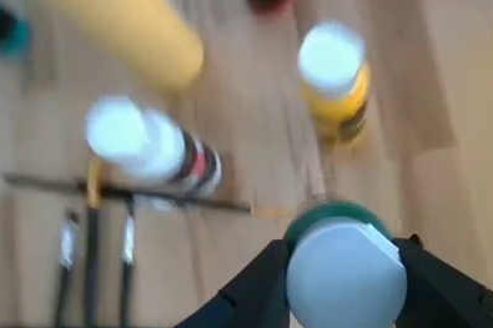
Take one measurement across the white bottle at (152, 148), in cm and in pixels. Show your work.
Real size ≈ 3.5 cm
Opposite edges: (133, 179), (171, 120)
Size in pixels = √((171 - 133)² + (179 - 120)²) = 70 px
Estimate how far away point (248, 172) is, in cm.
27.1
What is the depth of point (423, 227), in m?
0.252
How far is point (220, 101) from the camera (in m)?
0.282
